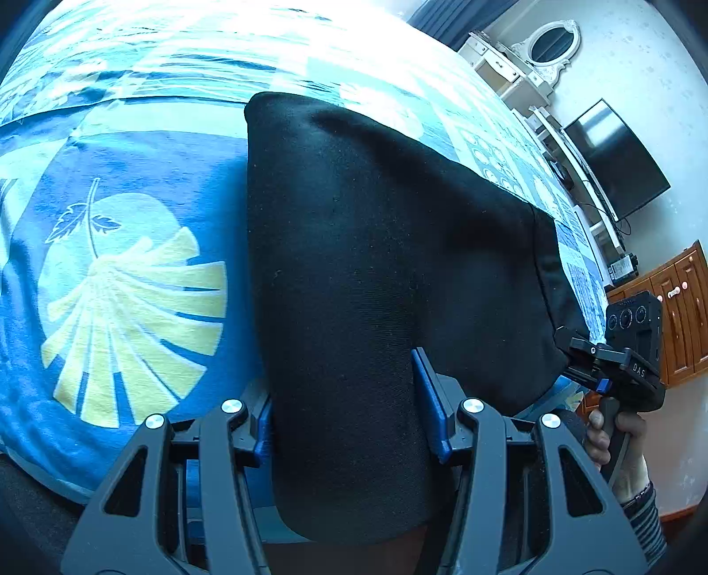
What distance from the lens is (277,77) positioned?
0.761 ft

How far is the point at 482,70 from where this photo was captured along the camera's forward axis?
5.885ft

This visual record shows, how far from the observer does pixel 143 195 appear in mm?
128

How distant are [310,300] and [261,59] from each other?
1.101 ft

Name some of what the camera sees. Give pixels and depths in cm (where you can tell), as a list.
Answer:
- black pants [376,265]: 12.0 cm
- TV [615,163]
- bed [132,274]: 11.2 cm

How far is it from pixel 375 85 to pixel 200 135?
28.6cm

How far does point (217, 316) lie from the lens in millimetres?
128

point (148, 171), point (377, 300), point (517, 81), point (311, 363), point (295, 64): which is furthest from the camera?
point (517, 81)

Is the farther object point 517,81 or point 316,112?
point 517,81

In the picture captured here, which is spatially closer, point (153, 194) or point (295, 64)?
point (153, 194)

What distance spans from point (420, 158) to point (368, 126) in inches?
1.67

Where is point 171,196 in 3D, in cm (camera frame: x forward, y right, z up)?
(13.7, -11.5, 5.6)

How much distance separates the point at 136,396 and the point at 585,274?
74.3cm

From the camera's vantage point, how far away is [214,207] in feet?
0.49

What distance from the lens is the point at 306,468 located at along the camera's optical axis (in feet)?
0.25

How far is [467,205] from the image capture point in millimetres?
181

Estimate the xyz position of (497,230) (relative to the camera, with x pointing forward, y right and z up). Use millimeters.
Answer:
(202, 120, 46)

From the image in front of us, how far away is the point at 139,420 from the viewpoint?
88mm
